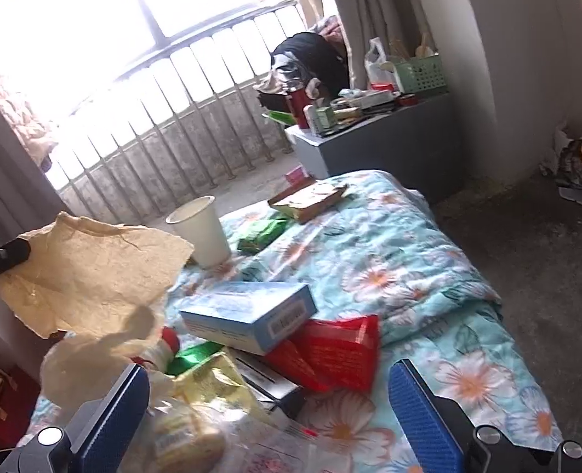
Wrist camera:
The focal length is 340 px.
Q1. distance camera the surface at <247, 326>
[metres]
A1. 0.251 m from the camera.

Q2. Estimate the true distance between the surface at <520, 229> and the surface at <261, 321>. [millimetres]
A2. Around 1079 mm.

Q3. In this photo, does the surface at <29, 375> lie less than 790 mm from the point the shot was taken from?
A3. no

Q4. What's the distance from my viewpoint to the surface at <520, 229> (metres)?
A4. Looks like 0.960 m.

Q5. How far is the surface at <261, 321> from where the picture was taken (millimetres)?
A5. 254 mm, roughly.

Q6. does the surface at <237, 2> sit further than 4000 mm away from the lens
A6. no

